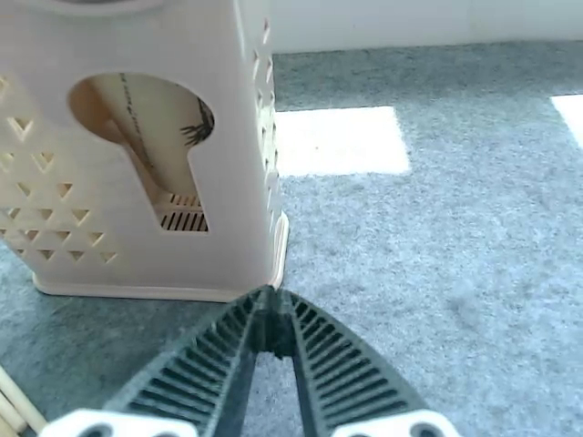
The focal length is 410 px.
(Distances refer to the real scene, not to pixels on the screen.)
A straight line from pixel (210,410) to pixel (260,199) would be 10.5 cm long.
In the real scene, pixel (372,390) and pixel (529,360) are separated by 15.1 cm, point to point.
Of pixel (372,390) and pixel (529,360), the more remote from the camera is pixel (529,360).
